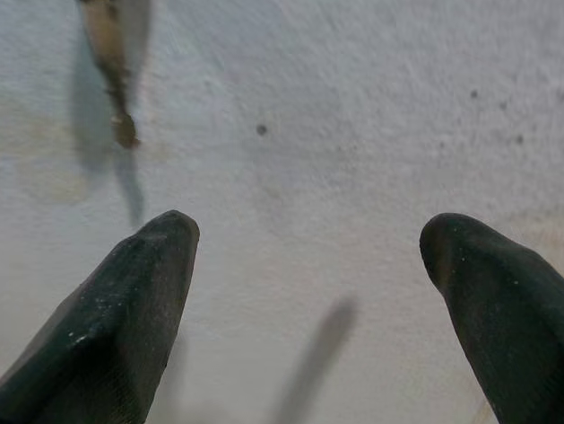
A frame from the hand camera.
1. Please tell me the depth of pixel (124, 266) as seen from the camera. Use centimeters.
6.9 centimeters.
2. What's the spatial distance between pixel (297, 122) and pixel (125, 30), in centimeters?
6.2 centimeters.
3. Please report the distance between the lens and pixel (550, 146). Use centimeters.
10.7 centimeters.
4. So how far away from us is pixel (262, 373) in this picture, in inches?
8.5 inches.
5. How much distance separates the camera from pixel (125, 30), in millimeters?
114 millimeters.
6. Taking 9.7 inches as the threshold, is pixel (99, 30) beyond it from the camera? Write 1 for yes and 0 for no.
0
